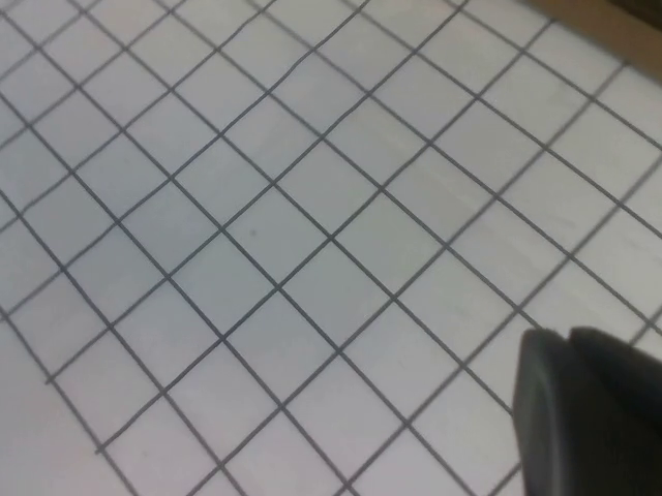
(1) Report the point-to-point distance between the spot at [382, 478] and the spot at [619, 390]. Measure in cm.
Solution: 23.1
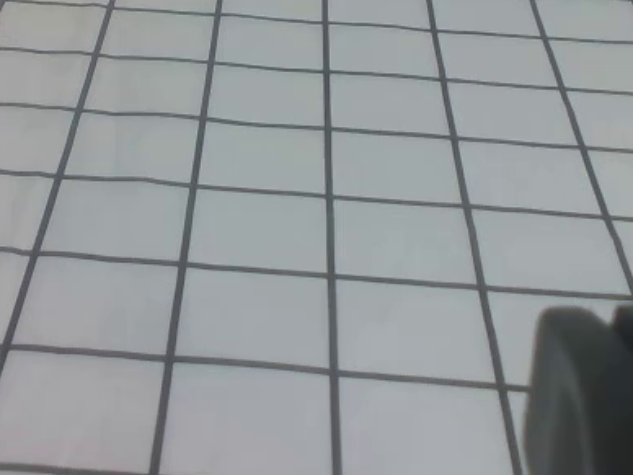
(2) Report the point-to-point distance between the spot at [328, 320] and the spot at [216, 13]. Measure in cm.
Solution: 18.4
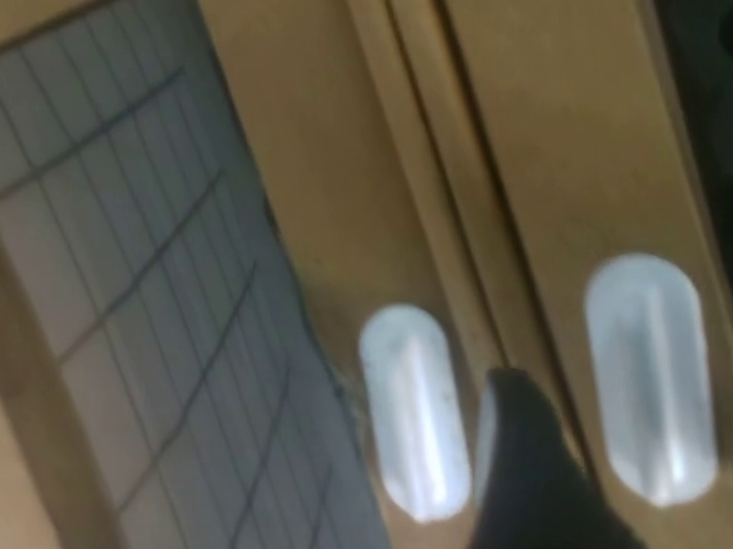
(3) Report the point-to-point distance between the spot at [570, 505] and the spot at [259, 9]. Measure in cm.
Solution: 9.6
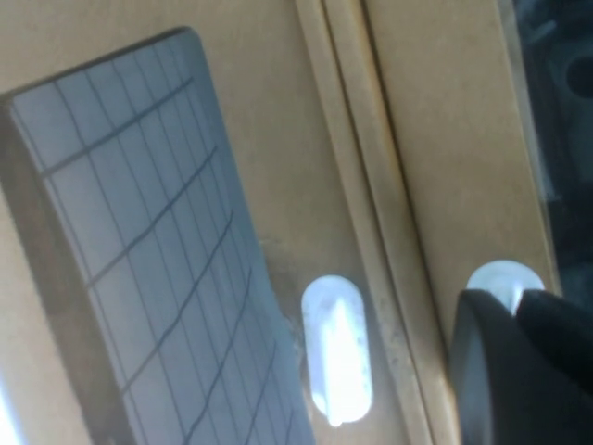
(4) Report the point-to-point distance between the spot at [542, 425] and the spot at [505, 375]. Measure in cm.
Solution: 1.4
